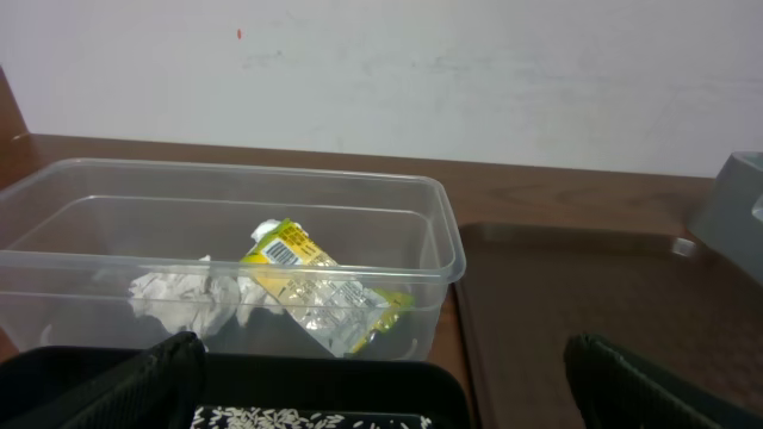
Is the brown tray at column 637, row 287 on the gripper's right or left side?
right
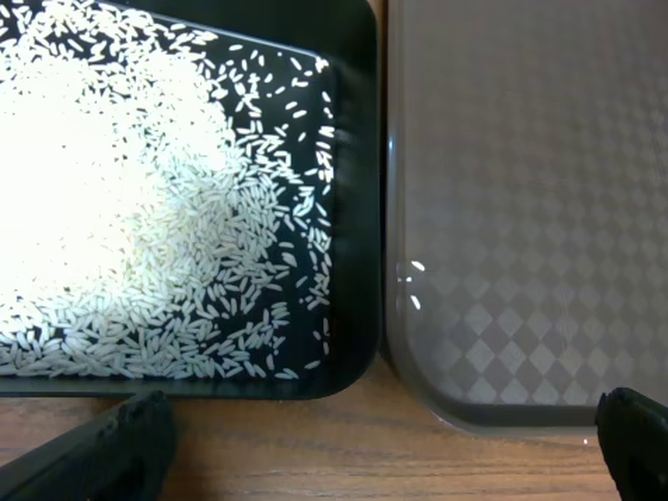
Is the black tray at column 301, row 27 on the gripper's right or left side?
left
